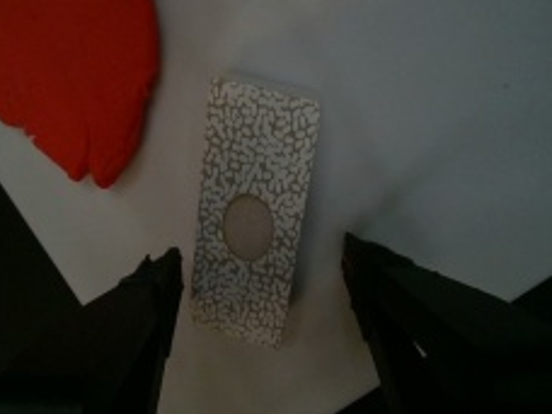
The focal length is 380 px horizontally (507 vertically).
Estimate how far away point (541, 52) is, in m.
0.117
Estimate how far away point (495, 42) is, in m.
0.120
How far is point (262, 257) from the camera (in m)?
0.136
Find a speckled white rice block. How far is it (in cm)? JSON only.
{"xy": [250, 209], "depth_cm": 13.3}
